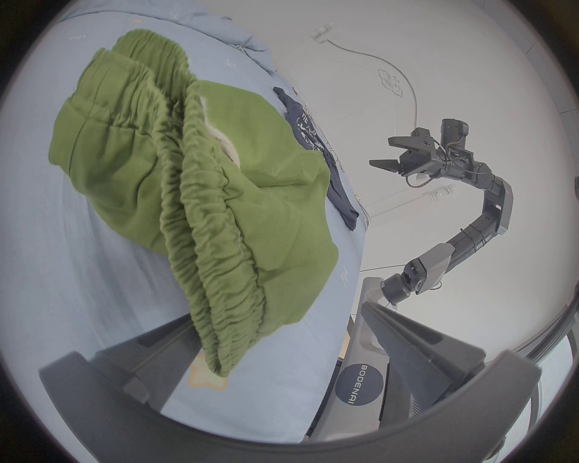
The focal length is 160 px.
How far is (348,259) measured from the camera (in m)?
0.40

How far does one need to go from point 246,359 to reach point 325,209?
339 millimetres

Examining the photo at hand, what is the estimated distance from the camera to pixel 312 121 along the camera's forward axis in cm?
82.4

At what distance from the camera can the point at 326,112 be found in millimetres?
818

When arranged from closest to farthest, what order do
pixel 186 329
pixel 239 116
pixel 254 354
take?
pixel 186 329
pixel 254 354
pixel 239 116

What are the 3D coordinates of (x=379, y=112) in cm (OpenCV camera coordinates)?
(50.4, -66.5, 67.1)

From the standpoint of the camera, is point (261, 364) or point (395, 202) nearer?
point (261, 364)

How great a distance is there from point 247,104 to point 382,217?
0.91 m

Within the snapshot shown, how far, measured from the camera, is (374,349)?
0.738ft

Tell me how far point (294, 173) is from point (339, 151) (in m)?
0.81

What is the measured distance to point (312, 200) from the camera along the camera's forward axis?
293 mm

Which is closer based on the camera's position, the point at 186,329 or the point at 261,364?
the point at 186,329

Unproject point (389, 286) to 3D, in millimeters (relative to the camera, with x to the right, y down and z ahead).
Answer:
(292, 163, 394)

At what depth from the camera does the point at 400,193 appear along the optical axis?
0.75 meters

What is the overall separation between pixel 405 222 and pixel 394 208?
11.5 cm

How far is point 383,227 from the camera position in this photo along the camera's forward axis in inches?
30.68

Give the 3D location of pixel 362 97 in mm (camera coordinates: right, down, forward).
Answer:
(421, -778, 681)

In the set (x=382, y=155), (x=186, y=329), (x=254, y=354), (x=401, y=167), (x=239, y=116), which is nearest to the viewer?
(x=186, y=329)

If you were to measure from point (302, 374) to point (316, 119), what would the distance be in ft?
3.76

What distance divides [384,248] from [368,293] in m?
0.28

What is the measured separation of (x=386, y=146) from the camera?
72.1 cm

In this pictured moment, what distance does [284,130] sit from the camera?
0.571 feet

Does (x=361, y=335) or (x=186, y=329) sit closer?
(x=186, y=329)
